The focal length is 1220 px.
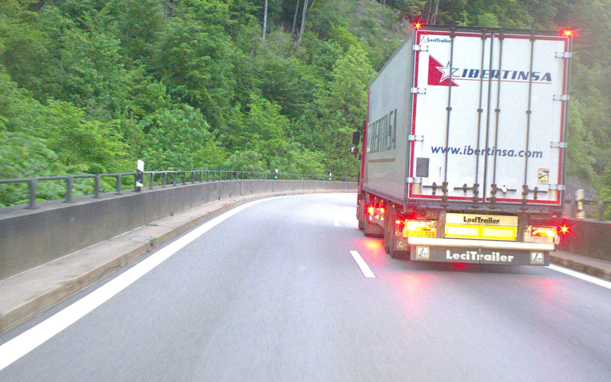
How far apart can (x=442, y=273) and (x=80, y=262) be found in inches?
233

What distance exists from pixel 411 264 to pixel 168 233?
5164 mm

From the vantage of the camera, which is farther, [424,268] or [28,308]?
[424,268]

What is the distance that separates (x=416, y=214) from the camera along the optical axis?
61.7ft

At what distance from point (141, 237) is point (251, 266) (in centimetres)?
367

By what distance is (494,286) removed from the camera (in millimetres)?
17928

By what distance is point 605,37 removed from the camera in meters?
18.5

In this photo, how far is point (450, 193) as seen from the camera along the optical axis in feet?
61.0

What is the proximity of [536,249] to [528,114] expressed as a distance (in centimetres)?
206

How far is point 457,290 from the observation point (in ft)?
55.3

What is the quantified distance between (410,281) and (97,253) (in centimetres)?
470

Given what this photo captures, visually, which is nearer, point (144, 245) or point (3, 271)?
point (3, 271)

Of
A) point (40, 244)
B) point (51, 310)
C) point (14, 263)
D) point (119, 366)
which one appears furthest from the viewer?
point (40, 244)

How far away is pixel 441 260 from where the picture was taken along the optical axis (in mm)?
18822

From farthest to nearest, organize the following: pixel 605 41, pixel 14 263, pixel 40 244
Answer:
pixel 605 41, pixel 40 244, pixel 14 263

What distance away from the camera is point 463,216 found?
2221cm

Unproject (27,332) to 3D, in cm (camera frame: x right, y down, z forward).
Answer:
(-258, 130, 1134)

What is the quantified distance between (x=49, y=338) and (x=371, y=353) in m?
2.89

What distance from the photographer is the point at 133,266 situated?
1797 centimetres

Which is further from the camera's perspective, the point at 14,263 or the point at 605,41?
the point at 605,41

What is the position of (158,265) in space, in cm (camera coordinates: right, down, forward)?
(-224, 114, 1865)

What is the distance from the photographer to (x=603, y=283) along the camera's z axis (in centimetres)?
1889

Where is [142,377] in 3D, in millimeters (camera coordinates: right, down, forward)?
(-1212, 1377, 9074)
